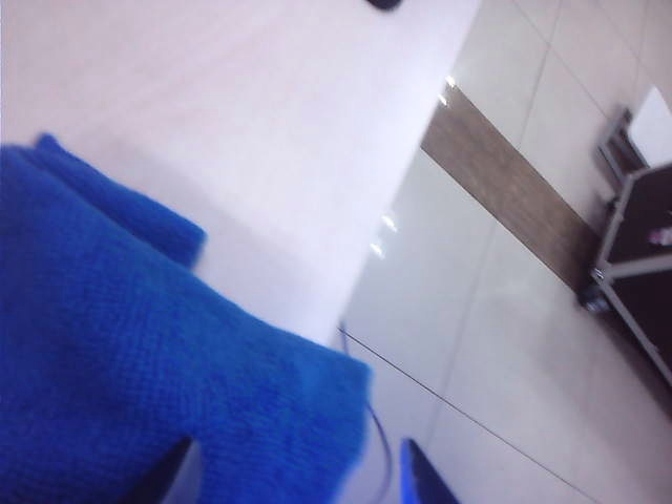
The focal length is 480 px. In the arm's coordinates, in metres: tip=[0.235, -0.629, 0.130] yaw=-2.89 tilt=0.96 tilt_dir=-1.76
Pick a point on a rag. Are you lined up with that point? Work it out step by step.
Rag: pixel (127, 358)
Going straight down, the gripper lands at: (244, 437)
Offset right in the image ≈ -0.030 m
Offset up in the image ≈ 0.017 m
Image right, in the arm's axes = (cos(yaw), sin(yaw)) = (cos(-2.89), sin(-2.89)) = (-0.969, -0.249)
Image up, in the arm's axes = (-sin(yaw), cos(yaw)) = (0.249, -0.969)
Move = offset right × image right + offset up × image up = -0.030 × (-0.969, -0.249) + 0.017 × (0.249, -0.969) = (0.033, -0.009) m
Goal = tip + move = (0.235, -0.629) + (0.033, -0.009) = (0.268, -0.638) m
Distance to move = √(0.033² + (-0.009)²) = 0.034 m
Lined up (within 0.02 m)? 0.034 ≥ 0.02, so no
